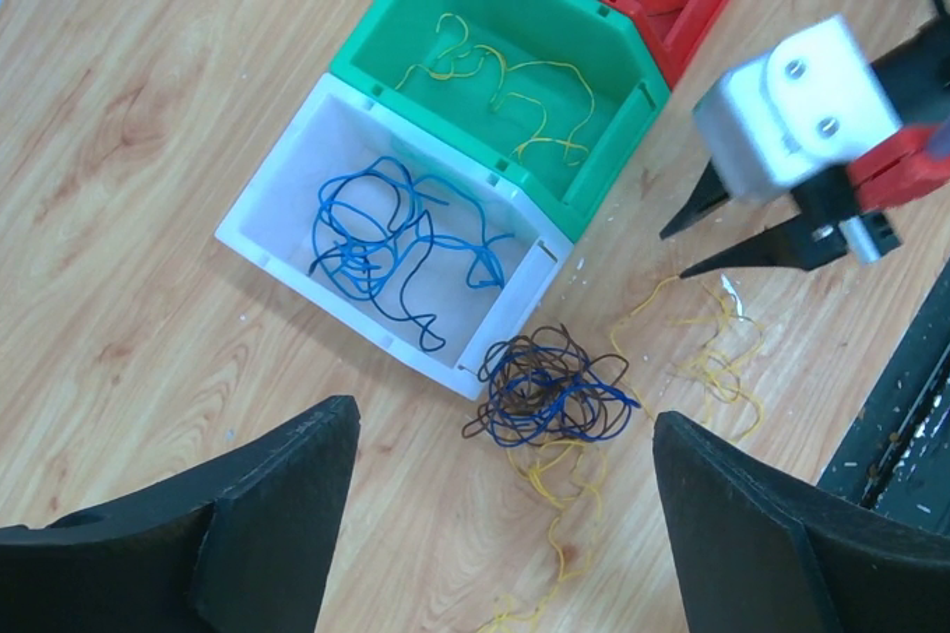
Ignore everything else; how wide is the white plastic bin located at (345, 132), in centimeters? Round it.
roughly 12 cm
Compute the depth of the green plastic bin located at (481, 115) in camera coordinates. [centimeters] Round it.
roughly 43 cm
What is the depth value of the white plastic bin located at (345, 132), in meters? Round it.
roughly 0.40 m
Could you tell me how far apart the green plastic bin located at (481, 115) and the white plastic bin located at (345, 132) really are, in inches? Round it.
roughly 4 in
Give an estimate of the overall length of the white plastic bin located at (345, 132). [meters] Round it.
roughly 0.18 m
